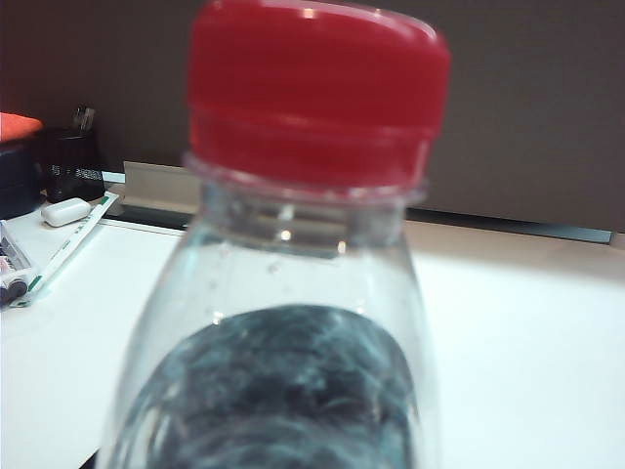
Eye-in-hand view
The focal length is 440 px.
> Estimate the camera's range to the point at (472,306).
0.420m
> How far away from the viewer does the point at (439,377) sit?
0.329m
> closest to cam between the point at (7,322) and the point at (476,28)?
The point at (7,322)
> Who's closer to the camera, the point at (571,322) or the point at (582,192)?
The point at (571,322)
